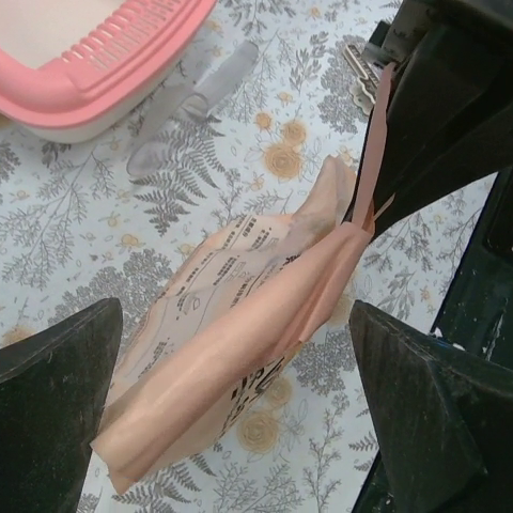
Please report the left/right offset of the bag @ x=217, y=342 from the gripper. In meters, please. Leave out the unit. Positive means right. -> -0.006
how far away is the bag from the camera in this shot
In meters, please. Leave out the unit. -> 0.131
